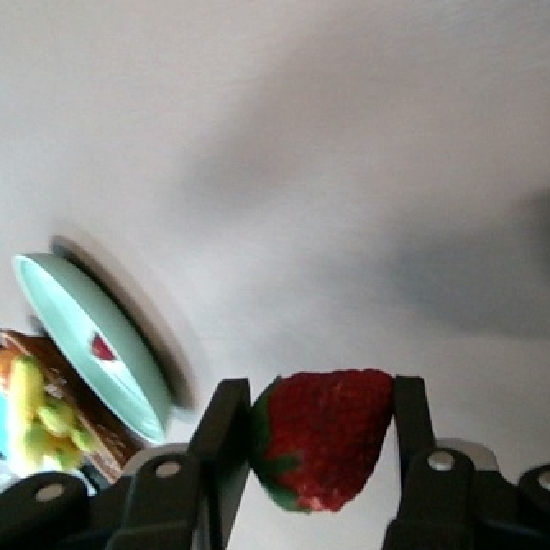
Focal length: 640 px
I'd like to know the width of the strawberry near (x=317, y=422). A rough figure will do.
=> 28 mm
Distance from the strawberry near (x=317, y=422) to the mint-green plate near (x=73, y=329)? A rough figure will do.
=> 505 mm
